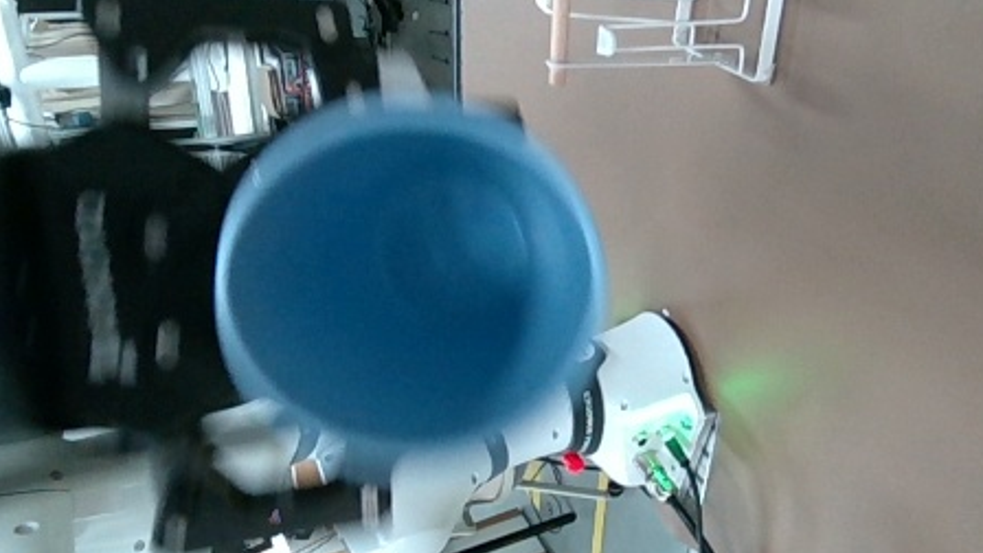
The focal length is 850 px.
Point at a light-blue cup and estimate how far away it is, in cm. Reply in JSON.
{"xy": [413, 277], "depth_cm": 19.0}
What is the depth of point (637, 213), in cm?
100.3
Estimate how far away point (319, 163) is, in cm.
16.8
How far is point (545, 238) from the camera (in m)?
0.186
